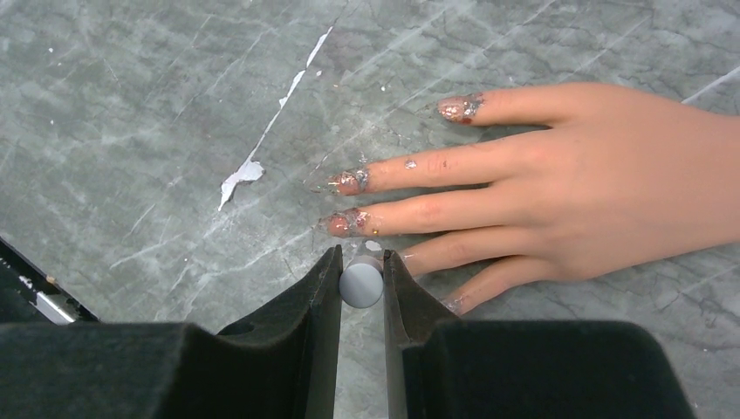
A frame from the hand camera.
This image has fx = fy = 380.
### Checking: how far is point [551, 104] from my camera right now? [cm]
16.4 cm

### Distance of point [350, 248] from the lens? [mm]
201 mm

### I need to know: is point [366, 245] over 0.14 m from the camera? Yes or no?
Yes

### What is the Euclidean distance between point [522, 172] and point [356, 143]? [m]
0.085 m

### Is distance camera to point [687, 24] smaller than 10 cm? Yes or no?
No

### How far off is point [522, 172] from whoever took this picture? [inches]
6.3 in

